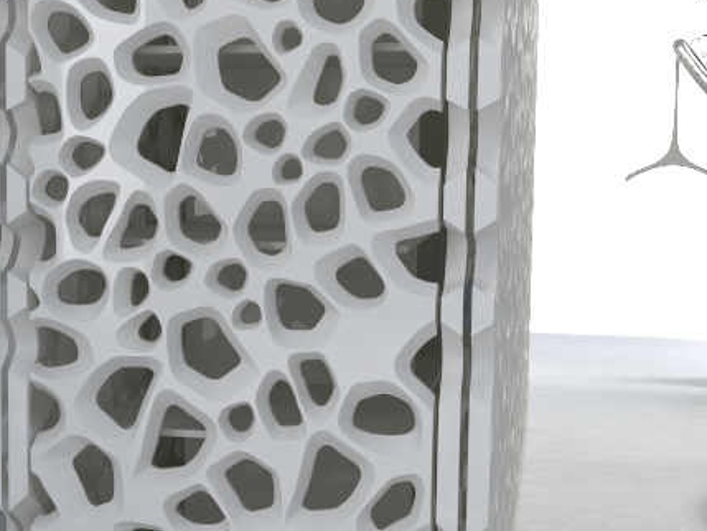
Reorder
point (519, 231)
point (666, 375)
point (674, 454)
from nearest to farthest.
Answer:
1. point (519, 231)
2. point (674, 454)
3. point (666, 375)

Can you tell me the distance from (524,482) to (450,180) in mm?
3938

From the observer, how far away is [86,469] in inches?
161

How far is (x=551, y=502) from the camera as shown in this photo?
672 cm

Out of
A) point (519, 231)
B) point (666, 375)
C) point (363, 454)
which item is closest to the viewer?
point (363, 454)

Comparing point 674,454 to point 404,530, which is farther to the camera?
point 674,454

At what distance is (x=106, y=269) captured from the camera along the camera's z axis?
11.6 ft

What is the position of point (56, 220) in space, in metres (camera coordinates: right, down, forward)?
(-0.73, -0.11, 3.53)

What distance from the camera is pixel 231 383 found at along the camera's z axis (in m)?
3.53

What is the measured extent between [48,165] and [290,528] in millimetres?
1060

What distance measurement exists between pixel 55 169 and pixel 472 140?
1018mm

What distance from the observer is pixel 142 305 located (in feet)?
11.6

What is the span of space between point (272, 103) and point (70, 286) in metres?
0.89

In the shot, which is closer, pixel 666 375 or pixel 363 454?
pixel 363 454

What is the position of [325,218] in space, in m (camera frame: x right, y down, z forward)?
(-0.09, -0.14, 4.39)

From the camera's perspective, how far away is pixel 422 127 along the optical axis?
533 cm

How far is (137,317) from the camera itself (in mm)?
3543

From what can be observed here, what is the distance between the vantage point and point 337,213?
438 centimetres

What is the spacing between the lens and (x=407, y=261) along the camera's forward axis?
14.3 ft

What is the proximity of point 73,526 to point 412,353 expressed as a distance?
3.13 feet

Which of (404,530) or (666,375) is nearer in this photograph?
(404,530)

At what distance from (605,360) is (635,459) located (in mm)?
3506

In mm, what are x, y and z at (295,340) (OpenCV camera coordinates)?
(-139, 179, 3499)
